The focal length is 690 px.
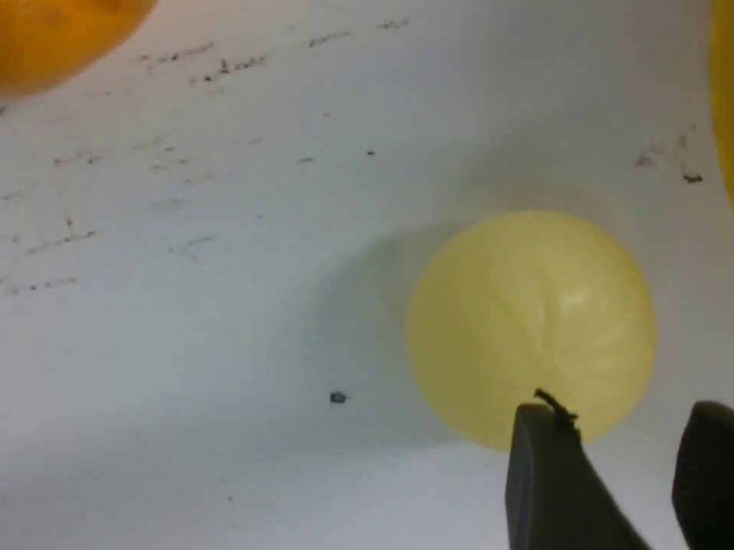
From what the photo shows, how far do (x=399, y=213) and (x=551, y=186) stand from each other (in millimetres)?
38

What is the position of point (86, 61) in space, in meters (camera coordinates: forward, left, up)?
(0.131, 0.053, 0.041)

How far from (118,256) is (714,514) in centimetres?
13.7

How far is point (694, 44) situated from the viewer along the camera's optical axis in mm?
169

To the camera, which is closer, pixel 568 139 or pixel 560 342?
pixel 560 342

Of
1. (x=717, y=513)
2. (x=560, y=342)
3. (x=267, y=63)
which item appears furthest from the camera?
(x=267, y=63)

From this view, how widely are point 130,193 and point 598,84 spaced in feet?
0.383

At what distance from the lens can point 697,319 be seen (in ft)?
0.582

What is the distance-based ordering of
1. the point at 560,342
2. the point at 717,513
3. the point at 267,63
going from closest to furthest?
the point at 717,513, the point at 560,342, the point at 267,63

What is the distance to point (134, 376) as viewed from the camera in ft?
0.573

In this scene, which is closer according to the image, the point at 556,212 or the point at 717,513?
the point at 717,513

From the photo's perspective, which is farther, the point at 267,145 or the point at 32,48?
the point at 267,145

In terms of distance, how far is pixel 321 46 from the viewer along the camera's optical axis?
0.166 metres

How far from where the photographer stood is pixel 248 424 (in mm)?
177

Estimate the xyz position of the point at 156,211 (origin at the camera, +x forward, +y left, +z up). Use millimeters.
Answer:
(169, 52, 16)

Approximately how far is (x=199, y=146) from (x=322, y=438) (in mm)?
80

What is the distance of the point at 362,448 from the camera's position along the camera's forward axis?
179mm

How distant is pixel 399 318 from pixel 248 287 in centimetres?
3.9

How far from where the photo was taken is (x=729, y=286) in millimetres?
177

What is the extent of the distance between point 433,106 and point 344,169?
2.6 centimetres

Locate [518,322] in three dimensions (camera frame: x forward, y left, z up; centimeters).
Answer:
(13.8, -3.0, -1.0)

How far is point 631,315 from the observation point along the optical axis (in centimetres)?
14.5

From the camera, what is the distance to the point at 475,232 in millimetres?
154
